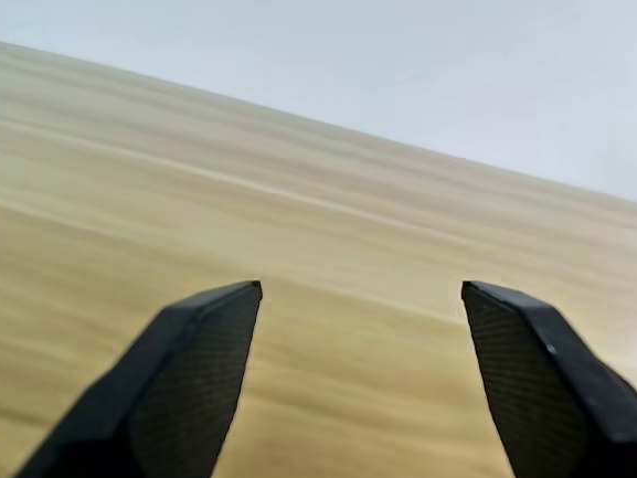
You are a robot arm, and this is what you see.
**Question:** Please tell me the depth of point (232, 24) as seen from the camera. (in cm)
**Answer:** Approximately 43.6 centimeters.

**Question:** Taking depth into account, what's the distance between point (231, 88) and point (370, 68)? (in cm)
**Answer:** The distance is about 18.6 centimeters.

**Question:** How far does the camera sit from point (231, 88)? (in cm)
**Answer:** About 47.2 centimeters from the camera.

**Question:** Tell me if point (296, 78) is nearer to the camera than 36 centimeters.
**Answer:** No

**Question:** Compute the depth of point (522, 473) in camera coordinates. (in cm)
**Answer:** 6.3 centimeters.

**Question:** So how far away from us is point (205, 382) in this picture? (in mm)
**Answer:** 69 millimeters.

